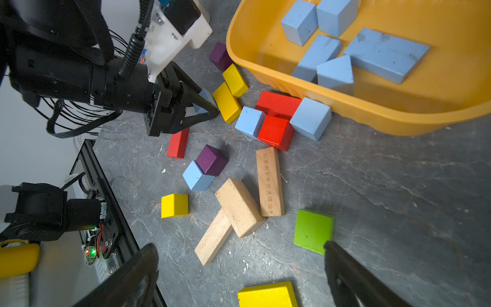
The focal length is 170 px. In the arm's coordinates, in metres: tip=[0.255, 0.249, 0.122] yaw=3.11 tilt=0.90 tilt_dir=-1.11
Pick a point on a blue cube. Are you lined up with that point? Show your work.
Blue cube: pixel (312, 116)
Where the gripper would land if lowered straight down: (293, 230)
Error right in the image ~ 0.036 m
Error up in the image ~ 0.105 m
Image right, in the arm's axes = (cos(yaw), sin(yaw)) = (cos(3.11), sin(3.11)) = (-1.000, 0.032)
Image up, in the arm's axes = (-sin(yaw), cos(yaw)) = (-0.032, -1.000)
Move = error right * image right + error up * image up = 0.036 * (-1.000, 0.032) + 0.105 * (-0.032, -1.000) = (-0.039, -0.104) m
Goal = tip + move = (0.255, 0.249) + (-0.039, -0.104) = (0.216, 0.145) m
Distance to move = sqrt((-0.039)**2 + (-0.104)**2) = 0.111 m
Lined up (within 0.02 m)? 0.111 >= 0.02, so no
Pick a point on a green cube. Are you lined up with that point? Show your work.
Green cube: pixel (314, 224)
Where the gripper would land if lowered straight down: (293, 230)
Error right in the image ~ 0.027 m
Error up in the image ~ 0.009 m
Image right, in the arm's axes = (cos(yaw), sin(yaw)) = (cos(3.11), sin(3.11)) = (-1.000, 0.032)
Image up, in the arm's axes = (-sin(yaw), cos(yaw)) = (-0.032, -1.000)
Move = error right * image right + error up * image up = 0.027 * (-1.000, 0.032) + 0.009 * (-0.032, -1.000) = (-0.027, -0.008) m
Goal = tip + move = (0.255, 0.249) + (-0.027, -0.008) = (0.228, 0.241) m
Distance to move = sqrt((-0.027)**2 + (-0.008)**2) = 0.028 m
Lined up (within 0.02 m)? 0.028 >= 0.02, so no
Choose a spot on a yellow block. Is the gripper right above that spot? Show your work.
Yellow block: pixel (268, 295)
Where the gripper would land if lowered straight down: (293, 230)
Error right in the image ~ -0.026 m
Error up in the image ~ -0.059 m
Image right, in the arm's axes = (cos(yaw), sin(yaw)) = (cos(3.11), sin(3.11)) = (-1.000, 0.032)
Image up, in the arm's axes = (-sin(yaw), cos(yaw)) = (-0.032, -1.000)
Move = error right * image right + error up * image up = -0.026 * (-1.000, 0.032) + (-0.059) * (-0.032, -1.000) = (0.028, 0.058) m
Goal = tip + move = (0.255, 0.249) + (0.028, 0.058) = (0.283, 0.307) m
Distance to move = sqrt(0.028**2 + 0.058**2) = 0.064 m
Lined up (within 0.02 m)? 0.064 >= 0.02, so no
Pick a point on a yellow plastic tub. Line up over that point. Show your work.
Yellow plastic tub: pixel (444, 94)
Where the gripper would land if lowered straight down: (293, 230)
Error right in the image ~ 0.139 m
Error up in the image ~ 0.109 m
Image right, in the arm's axes = (cos(yaw), sin(yaw)) = (cos(3.11), sin(3.11)) = (-1.000, 0.032)
Image up, in the arm's axes = (-sin(yaw), cos(yaw)) = (-0.032, -1.000)
Move = error right * image right + error up * image up = 0.139 * (-1.000, 0.032) + 0.109 * (-0.032, -1.000) = (-0.142, -0.105) m
Goal = tip + move = (0.255, 0.249) + (-0.142, -0.105) = (0.113, 0.144) m
Distance to move = sqrt((-0.142)**2 + (-0.105)**2) = 0.177 m
Already lined up (within 0.02 m)? 0.177 >= 0.02, so no
